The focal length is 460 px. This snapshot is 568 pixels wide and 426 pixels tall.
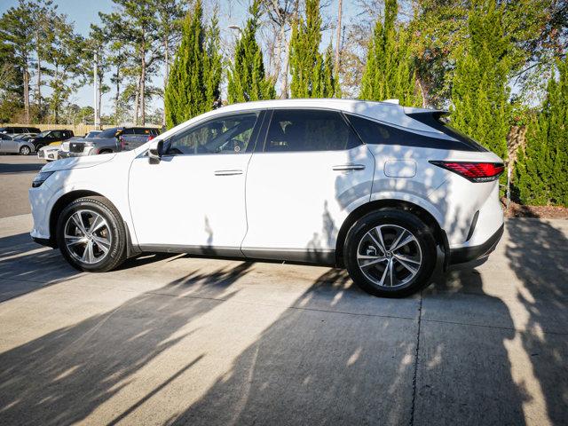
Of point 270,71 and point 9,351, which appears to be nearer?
point 9,351

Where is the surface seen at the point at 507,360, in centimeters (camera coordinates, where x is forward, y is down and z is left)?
(292, 94, -142)

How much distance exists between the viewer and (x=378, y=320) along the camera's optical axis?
3.61m

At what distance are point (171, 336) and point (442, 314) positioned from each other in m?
2.15

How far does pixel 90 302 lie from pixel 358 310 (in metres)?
2.34

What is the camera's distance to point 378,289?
4.13 m

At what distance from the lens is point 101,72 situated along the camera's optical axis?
6506 centimetres

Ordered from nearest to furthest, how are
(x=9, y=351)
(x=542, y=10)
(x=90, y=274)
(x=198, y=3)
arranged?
(x=9, y=351) < (x=90, y=274) < (x=198, y=3) < (x=542, y=10)

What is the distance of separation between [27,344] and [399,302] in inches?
116

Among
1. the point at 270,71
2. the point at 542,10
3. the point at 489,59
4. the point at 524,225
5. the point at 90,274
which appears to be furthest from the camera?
the point at 270,71

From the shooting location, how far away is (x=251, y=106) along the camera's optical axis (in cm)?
476

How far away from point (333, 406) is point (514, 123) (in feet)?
33.8

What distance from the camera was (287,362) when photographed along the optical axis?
9.56ft

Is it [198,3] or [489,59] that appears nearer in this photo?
[489,59]

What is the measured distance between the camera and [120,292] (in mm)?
4316

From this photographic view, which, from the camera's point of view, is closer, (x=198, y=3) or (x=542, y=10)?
(x=198, y=3)

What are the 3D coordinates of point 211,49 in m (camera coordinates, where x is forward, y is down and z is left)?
(12.48, -4.46, 1.97)

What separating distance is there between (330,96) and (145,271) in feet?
26.9

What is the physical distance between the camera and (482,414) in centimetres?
236

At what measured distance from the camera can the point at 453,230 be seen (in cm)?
395

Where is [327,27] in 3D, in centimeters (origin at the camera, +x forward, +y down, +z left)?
(3042, -1234, -292)

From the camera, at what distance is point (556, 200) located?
9.27 meters

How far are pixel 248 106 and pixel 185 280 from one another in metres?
1.92
